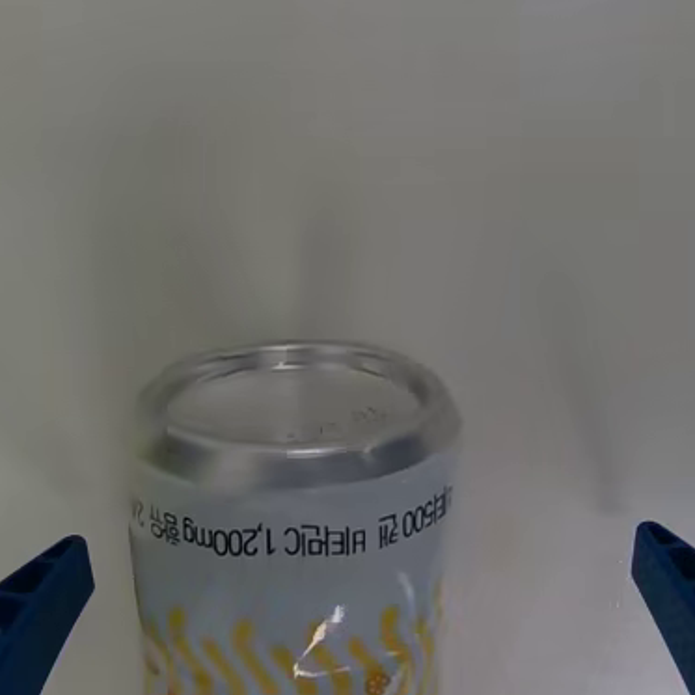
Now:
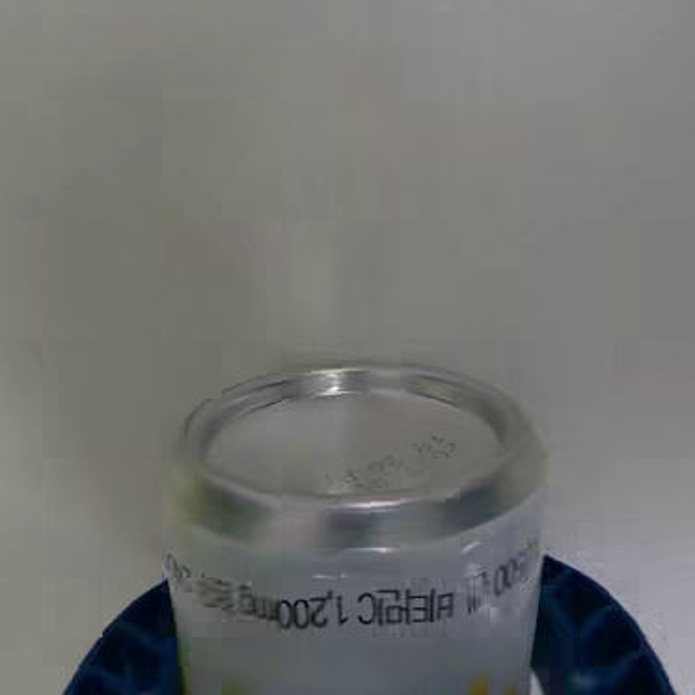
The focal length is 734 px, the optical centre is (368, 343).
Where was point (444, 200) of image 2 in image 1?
[380, 201]
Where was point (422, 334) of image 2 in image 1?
[362, 320]
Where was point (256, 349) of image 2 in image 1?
[217, 331]
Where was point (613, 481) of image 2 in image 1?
[533, 456]
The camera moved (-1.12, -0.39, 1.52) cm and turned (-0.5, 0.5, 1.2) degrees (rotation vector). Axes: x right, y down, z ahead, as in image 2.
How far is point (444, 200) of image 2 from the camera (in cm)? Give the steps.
Same point in image 1: (380, 201)
Lens distortion: small
Corrected for the turn = (380, 201) rotated by (0.5, -0.5, -1.2) degrees = (371, 194)
Disparity in x = 371 − 444 = -73 px
Pixels from centre = 371 − 368 = 3 px
Depth = (focal length × move right − pixels from centre × move ahead) ÷ disparity = (734 × (-1.12) − 3 × 1.52) ÷ (-73) = (-822.08 − 4.56) ÷ (-73) = -826.64 ÷ (-73) = 11.3 cm
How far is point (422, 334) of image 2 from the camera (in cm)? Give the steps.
Same point in image 1: (362, 320)
Lens distortion: small
Corrected for the turn = (362, 320) rotated by (0.5, -0.5, -1.2) degrees = (355, 314)
Disparity in x = 355 − 422 = -67 px
Pixels from centre = 355 − 368 = -13 px
Depth = (focal length × move right − pixels from centre × move ahead) ÷ disparity = (734 × (-1.12) − (-13) × 1.52) ÷ (-67) = (-822.08 − (-19.76)) ÷ (-67) = -802.32 ÷ (-67) = 12.0 cm
